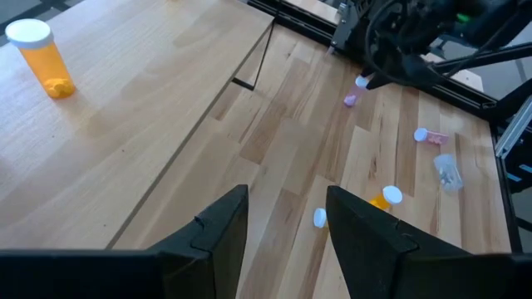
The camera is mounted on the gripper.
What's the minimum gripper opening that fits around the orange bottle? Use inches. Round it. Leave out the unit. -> 1
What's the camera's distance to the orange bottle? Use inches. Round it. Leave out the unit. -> 8
